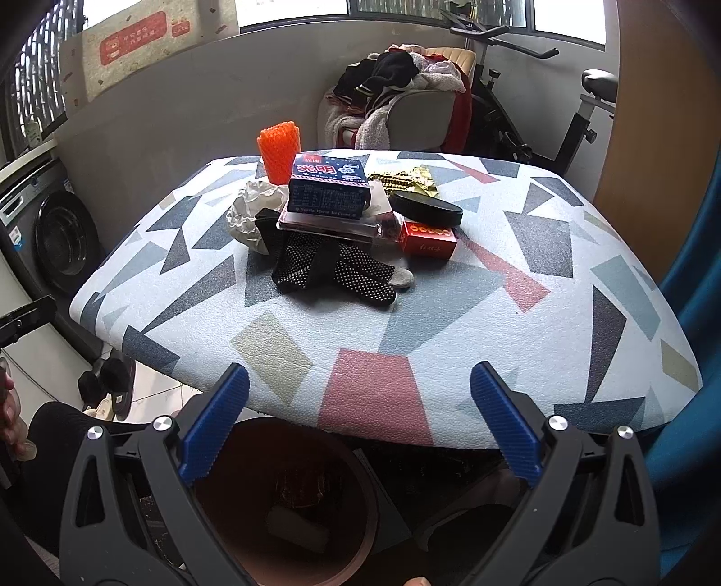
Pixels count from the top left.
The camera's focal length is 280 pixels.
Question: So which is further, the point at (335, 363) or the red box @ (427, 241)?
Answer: The red box @ (427, 241).

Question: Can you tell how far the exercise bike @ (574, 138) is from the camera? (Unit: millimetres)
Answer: 668 mm.

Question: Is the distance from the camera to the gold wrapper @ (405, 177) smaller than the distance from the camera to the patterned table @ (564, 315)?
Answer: No.

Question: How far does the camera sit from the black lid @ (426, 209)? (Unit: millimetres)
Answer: 286 mm.

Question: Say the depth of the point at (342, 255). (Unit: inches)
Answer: 10.9 in.

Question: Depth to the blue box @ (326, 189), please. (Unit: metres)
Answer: 0.270 m.

